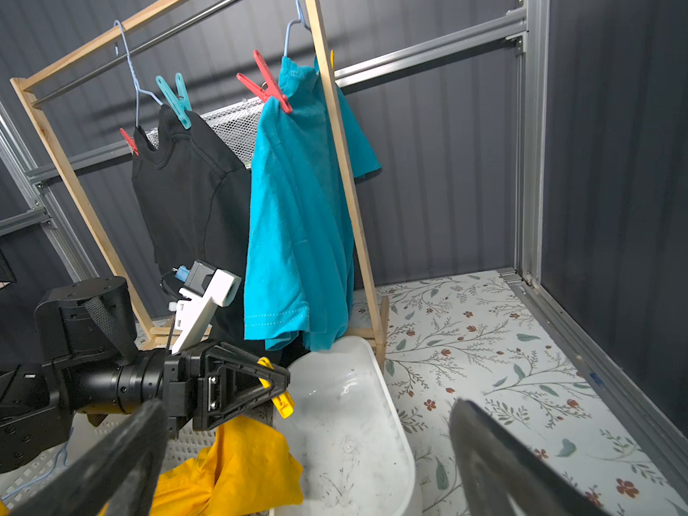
<question>If the robot grabbed at the view's centre and missed the teal clothespin at (x=179, y=102), on which side of the teal clothespin at (x=179, y=102) did that attempt land, left or right?</question>
<answer>Right</answer>
<question>Reading the camera's view from left to right, is the gripper reached after the teal clothespin at (x=179, y=102)?</question>
<answer>Yes</answer>
